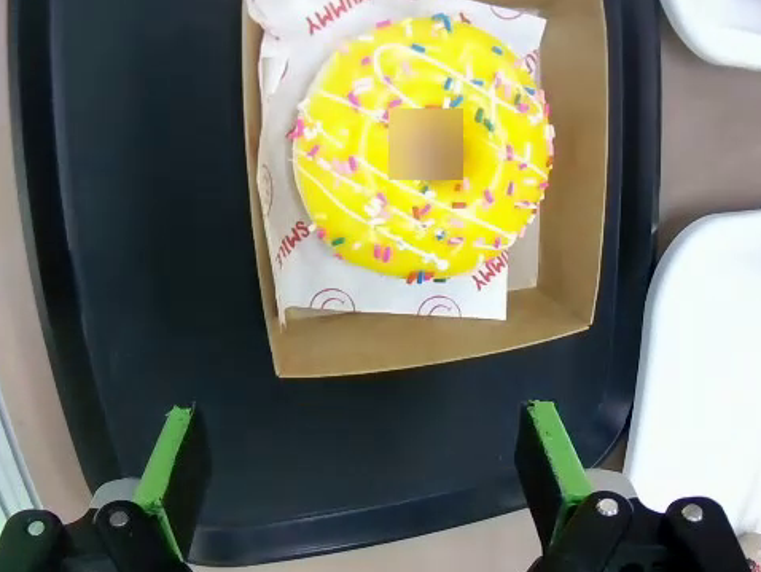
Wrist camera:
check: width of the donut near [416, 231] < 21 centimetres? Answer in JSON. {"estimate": true}
